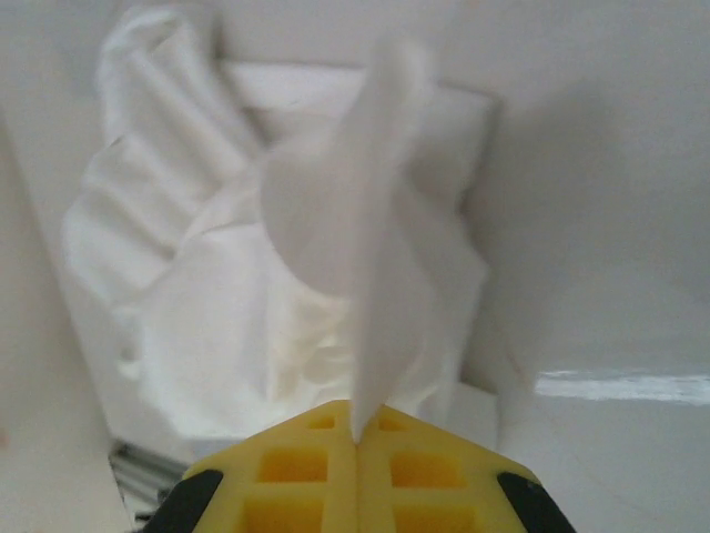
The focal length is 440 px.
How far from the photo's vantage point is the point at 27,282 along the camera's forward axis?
2.148ft

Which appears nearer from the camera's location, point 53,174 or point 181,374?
point 181,374

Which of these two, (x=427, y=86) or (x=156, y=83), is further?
(x=156, y=83)

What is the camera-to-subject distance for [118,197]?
272mm

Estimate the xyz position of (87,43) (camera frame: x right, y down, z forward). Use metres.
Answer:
(-0.234, -0.196, 0.379)

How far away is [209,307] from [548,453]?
0.494 feet

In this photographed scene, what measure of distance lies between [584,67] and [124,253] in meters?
0.257

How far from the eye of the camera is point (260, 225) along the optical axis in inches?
5.04

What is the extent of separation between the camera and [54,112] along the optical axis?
1.563 feet

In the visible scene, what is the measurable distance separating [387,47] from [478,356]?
0.455 ft

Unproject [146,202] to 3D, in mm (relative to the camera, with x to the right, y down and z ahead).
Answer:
(-127, -39, 267)

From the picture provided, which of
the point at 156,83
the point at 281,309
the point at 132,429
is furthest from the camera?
the point at 132,429

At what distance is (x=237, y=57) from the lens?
0.250 metres

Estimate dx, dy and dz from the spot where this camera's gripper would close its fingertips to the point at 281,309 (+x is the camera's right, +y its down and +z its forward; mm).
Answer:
(-20, -22, 23)

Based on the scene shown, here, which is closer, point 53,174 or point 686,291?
point 686,291

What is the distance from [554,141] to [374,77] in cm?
7.8

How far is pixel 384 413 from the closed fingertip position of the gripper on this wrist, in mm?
12

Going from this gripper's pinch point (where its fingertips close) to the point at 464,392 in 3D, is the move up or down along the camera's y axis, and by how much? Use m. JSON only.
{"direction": "down", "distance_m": 0.023}

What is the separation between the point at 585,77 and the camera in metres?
0.140

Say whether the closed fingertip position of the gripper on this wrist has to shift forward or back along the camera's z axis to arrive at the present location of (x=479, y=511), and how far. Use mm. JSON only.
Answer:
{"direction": "back", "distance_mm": 37}

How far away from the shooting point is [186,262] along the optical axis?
0.148m

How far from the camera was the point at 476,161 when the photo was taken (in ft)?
0.563

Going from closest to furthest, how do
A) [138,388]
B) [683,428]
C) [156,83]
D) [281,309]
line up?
[281,309] → [683,428] → [156,83] → [138,388]

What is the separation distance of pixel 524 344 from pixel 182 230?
0.199m

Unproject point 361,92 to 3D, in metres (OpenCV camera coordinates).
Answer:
(0.004, -0.076, 0.191)

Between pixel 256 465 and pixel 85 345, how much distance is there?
2.242 feet

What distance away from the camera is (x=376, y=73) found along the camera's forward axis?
0.183 metres
